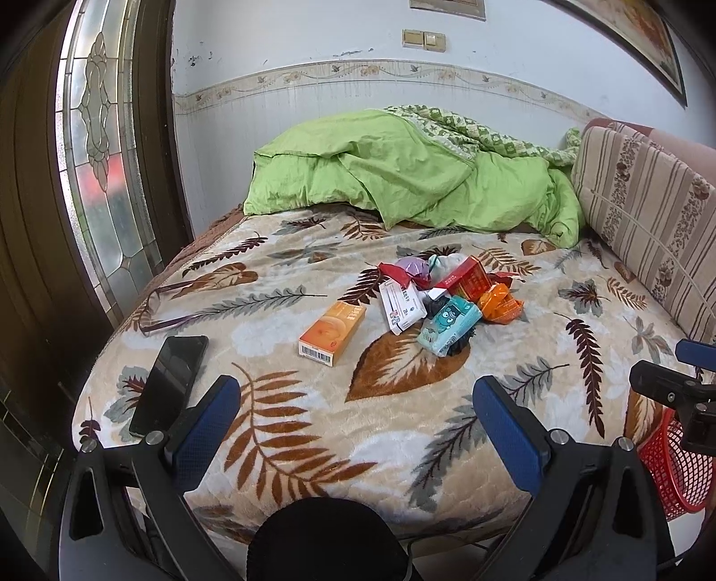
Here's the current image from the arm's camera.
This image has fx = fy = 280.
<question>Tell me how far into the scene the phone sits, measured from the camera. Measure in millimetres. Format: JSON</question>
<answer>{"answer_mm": 250}</answer>
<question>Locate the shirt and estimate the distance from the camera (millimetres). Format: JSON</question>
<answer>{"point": null, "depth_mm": null}</answer>
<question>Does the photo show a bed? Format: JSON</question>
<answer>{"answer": true}</answer>
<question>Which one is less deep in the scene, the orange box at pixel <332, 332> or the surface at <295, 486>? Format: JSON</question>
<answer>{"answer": "surface at <295, 486>"}</answer>
